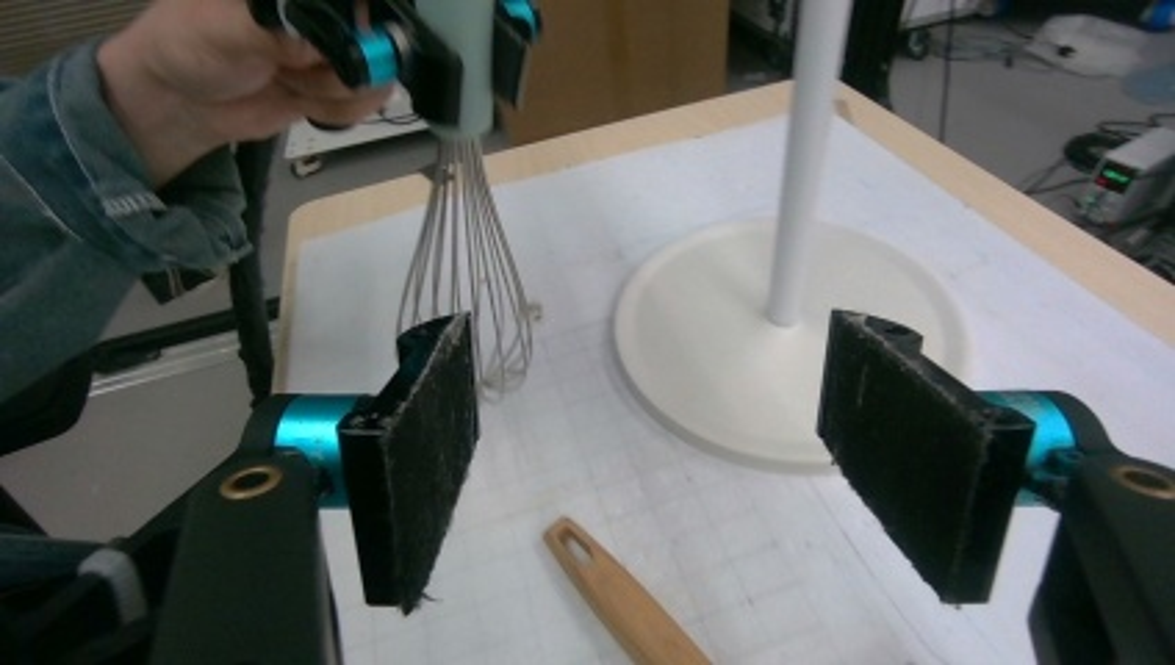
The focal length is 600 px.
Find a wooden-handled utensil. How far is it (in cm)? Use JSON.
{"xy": [647, 630], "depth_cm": 24.4}
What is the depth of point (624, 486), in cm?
31.3
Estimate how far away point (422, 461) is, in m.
0.074
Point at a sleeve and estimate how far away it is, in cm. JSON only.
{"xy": [95, 231], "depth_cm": 26.4}
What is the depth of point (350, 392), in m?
0.387
